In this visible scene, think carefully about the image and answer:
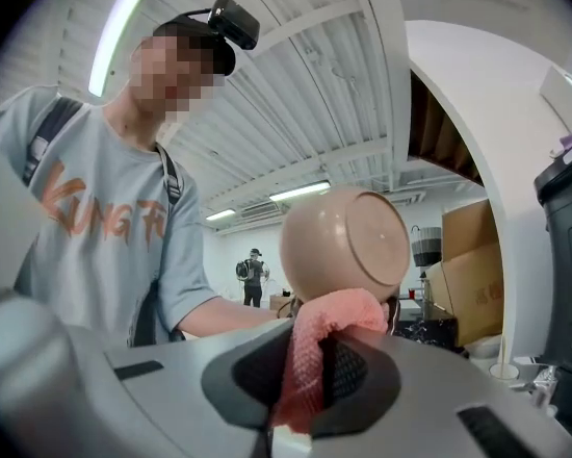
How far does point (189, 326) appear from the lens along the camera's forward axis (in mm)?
252

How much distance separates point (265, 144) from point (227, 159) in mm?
814

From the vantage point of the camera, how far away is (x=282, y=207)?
13.684 feet

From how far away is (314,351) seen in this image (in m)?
0.080

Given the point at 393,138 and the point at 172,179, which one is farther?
the point at 393,138

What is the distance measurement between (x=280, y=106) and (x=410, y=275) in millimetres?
3593

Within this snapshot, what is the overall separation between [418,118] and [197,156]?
339.7 cm

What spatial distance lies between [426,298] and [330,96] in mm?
2208

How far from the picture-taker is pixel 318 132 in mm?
2017

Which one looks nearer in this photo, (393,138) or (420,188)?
(393,138)

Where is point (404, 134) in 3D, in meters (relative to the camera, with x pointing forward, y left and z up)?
(1.487, -1.424, 1.212)

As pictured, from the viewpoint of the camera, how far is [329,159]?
7.723 ft

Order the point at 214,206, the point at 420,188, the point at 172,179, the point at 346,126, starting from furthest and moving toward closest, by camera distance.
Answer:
the point at 214,206
the point at 420,188
the point at 346,126
the point at 172,179

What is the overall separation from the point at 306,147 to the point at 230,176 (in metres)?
1.697

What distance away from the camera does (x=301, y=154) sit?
98.65 inches

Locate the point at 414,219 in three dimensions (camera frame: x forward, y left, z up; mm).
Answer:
(2785, -2792, 264)

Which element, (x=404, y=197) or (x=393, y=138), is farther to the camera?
(x=404, y=197)

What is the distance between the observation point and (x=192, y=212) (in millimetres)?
352

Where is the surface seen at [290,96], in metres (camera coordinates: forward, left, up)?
(1.518, -0.018, 1.516)

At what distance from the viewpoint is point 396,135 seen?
60.43 inches

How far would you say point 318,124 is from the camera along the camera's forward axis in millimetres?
1874

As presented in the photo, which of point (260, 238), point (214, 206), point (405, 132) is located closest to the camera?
point (405, 132)

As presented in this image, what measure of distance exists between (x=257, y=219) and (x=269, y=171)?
185.4 cm
